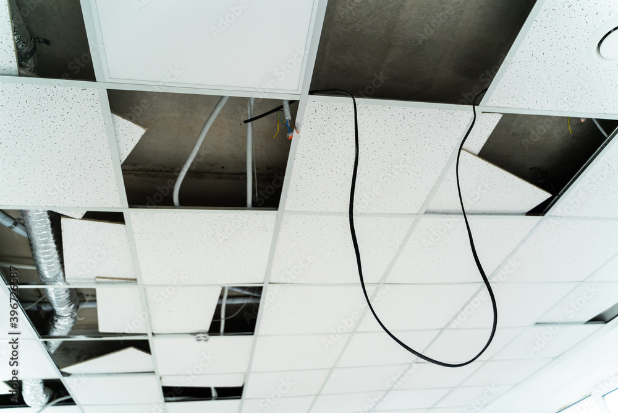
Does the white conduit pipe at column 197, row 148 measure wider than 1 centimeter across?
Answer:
Yes.
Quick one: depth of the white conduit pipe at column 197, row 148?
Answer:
In camera coordinates, the white conduit pipe at column 197, row 148 has a depth of 66.9 inches.
